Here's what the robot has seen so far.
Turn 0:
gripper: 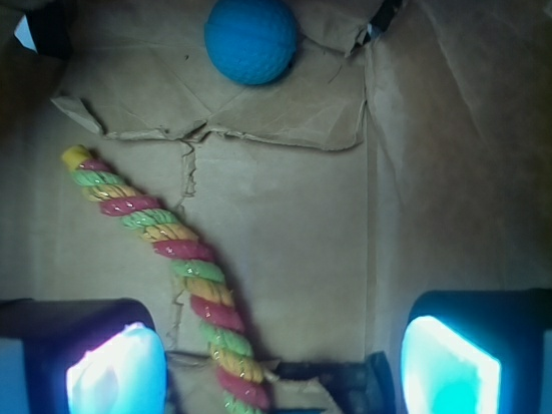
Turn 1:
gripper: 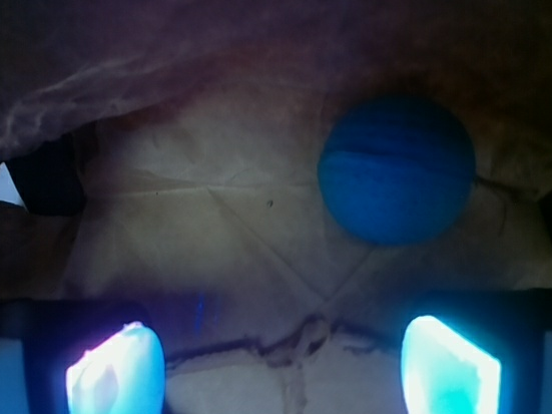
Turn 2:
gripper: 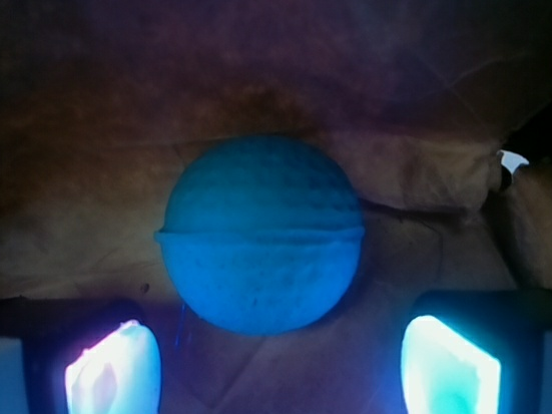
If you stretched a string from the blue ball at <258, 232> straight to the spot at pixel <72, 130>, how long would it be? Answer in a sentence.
The estimated distance from the spot at pixel <72, 130> to the blue ball at <258, 232> is 4.8 centimeters.
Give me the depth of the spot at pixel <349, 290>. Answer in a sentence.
Measured from the camera, the spot at pixel <349, 290> is 7.7 centimeters away.
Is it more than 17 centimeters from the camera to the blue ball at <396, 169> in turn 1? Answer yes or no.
no
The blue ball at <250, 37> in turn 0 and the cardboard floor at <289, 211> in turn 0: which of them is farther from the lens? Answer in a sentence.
Looking at the blue ball at <250, 37> in turn 0 and the cardboard floor at <289, 211> in turn 0, the one further back is the cardboard floor.
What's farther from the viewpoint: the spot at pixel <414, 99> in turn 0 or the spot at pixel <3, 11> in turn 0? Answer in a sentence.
Between the spot at pixel <414, 99> in turn 0 and the spot at pixel <3, 11> in turn 0, the object deeper in the scene is the spot at pixel <414, 99> in turn 0.
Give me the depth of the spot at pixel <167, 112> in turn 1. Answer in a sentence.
Seen from the camera, the spot at pixel <167, 112> in turn 1 lies at a depth of 9.2 centimeters.
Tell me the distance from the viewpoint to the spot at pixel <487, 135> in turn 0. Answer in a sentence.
The spot at pixel <487, 135> in turn 0 lies at roughly 10.3 centimeters from the camera.
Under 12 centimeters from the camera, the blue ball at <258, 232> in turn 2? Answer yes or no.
yes
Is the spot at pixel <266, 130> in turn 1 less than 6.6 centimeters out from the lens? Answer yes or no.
no
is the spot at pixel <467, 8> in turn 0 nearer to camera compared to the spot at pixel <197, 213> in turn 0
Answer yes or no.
yes
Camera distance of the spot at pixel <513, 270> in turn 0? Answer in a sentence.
Looking through the camera, the spot at pixel <513, 270> in turn 0 is about 10.0 centimeters away.
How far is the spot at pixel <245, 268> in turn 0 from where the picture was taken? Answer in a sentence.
The spot at pixel <245, 268> in turn 0 has a depth from the camera of 15.6 centimeters.
